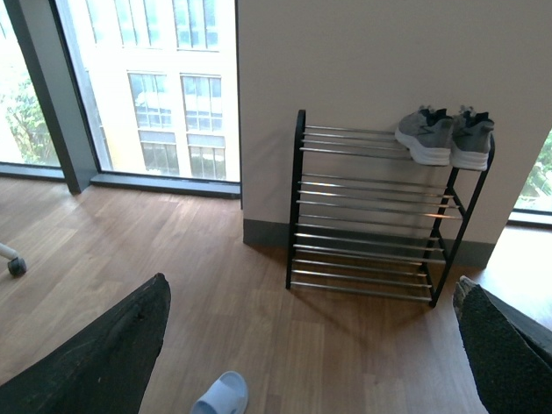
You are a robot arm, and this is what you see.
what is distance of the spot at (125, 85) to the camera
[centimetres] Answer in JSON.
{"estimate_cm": 154.3}
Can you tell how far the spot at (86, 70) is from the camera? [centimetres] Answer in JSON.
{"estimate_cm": 153.4}
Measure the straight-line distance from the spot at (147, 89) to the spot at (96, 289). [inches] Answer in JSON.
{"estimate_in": 34.8}
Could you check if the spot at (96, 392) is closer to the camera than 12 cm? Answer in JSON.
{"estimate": true}
